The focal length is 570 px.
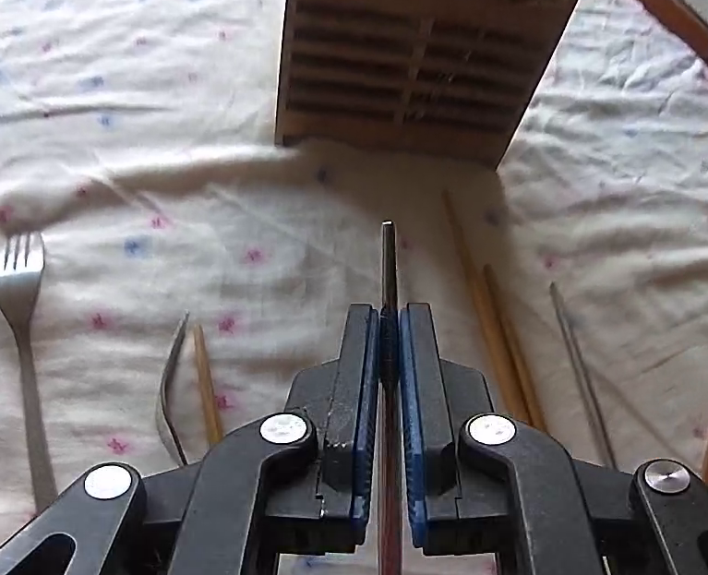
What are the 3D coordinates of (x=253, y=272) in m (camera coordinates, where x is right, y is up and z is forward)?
(-0.048, 0.006, 0.269)

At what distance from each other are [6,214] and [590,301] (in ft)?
1.030

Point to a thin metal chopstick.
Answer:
(390, 259)

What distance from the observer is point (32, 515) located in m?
0.187

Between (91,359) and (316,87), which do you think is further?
(316,87)

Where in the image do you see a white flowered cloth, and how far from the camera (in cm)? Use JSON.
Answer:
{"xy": [42, 89], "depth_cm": 30.9}

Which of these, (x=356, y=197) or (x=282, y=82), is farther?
(x=356, y=197)

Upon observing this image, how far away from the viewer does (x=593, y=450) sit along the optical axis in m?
0.245

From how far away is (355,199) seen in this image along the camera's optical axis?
12.06 inches

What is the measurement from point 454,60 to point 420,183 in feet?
0.245

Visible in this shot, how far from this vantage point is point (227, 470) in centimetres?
7.2

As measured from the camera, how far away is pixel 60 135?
292 millimetres

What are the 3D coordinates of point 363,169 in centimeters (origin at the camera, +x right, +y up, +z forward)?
(0.5, 6.7, 32.0)

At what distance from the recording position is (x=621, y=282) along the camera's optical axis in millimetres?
306

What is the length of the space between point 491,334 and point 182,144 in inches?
7.71

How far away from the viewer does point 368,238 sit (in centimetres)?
29.3

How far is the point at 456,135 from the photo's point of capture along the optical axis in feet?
1.052

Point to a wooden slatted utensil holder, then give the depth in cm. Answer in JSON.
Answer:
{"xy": [425, 52], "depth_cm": 27.1}

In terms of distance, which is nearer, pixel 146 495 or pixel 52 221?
pixel 146 495

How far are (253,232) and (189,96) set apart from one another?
0.368 ft
